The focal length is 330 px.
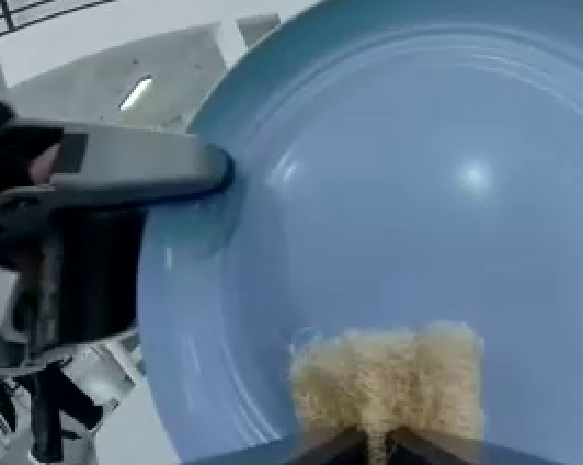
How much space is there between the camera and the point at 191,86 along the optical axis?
5.125m

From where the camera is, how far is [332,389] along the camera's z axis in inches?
4.16

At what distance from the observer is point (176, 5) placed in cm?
314.8

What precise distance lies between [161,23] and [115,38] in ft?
1.625

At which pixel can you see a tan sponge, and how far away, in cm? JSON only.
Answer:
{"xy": [386, 382], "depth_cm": 9.7}

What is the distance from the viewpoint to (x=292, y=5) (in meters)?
3.487

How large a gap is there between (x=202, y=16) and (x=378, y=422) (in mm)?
4138

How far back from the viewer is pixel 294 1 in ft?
11.275

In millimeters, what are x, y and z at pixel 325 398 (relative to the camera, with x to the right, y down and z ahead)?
(10, 58, 107)

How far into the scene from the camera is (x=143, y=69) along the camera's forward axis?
12.742 ft

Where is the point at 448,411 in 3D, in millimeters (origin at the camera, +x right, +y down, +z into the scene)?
(48, 58, 89)

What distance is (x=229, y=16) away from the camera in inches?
137.75

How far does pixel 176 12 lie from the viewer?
3157 mm
